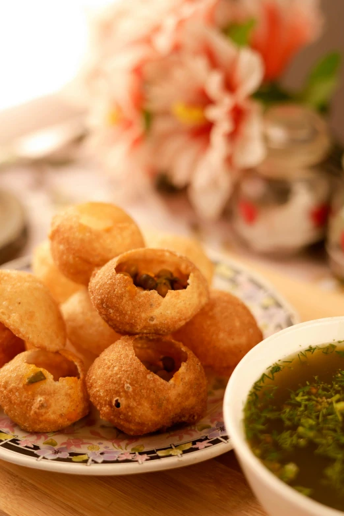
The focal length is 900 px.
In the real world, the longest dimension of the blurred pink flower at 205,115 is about 5 inches.
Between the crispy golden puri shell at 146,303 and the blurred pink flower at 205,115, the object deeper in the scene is the blurred pink flower.
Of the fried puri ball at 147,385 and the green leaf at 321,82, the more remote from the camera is the green leaf.
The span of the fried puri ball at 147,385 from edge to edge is 2 inches.
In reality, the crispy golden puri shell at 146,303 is 2 inches wide.
